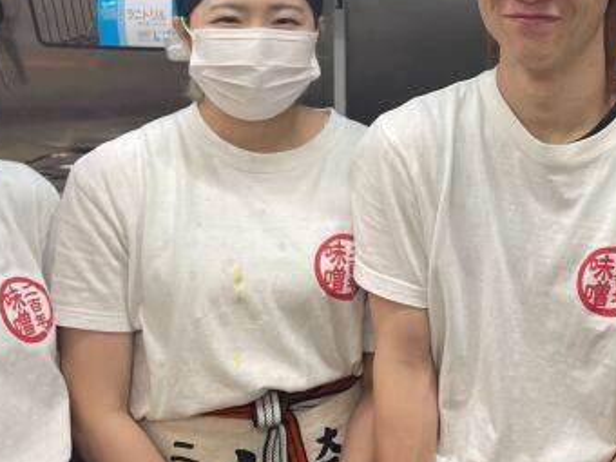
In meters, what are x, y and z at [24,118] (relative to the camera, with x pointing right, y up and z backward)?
(-0.76, 0.31, -2.94)

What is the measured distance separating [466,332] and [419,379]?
11 centimetres

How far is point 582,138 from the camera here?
1.44 meters

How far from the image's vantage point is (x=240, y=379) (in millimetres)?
1615

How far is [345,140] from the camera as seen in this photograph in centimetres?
169

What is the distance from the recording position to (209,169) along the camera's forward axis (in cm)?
165

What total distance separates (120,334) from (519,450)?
2.04 feet

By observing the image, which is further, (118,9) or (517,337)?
(118,9)

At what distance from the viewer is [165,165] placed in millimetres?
1652

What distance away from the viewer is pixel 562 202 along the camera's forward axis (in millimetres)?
1446

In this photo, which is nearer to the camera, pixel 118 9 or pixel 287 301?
pixel 287 301

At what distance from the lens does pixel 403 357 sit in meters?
1.55

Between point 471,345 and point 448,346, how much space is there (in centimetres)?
4

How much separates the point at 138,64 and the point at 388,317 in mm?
1518

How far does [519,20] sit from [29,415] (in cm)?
90

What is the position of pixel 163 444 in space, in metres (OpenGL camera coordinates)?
(-0.21, -0.32, -1.68)

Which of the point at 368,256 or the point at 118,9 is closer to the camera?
the point at 368,256

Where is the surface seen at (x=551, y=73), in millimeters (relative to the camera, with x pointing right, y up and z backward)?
(340, 219, -1406)

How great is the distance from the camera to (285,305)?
1596 mm

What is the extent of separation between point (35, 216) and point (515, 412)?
80cm

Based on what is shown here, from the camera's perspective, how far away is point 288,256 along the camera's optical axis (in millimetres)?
1595
